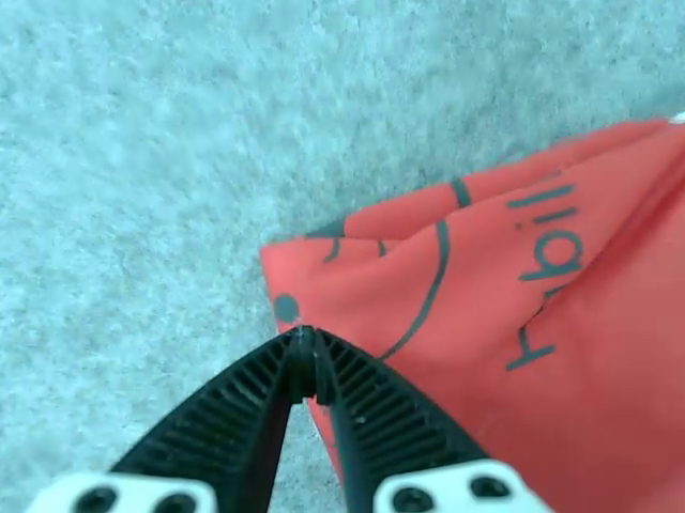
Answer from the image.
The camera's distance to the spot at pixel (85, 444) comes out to 162 mm.
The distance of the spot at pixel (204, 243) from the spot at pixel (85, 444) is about 78 mm.
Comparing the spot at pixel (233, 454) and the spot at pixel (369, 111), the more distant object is the spot at pixel (369, 111).
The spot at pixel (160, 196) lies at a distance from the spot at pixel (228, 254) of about 30 mm.
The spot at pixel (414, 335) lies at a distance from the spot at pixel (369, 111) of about 75 mm.
